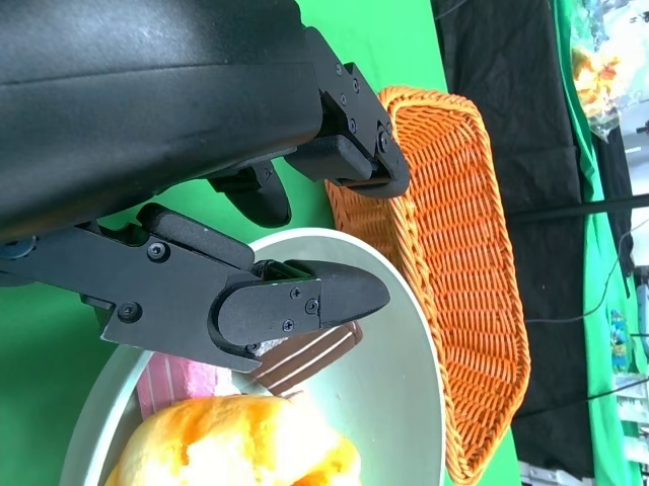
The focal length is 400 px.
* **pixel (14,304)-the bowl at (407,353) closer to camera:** pixel (14,304)
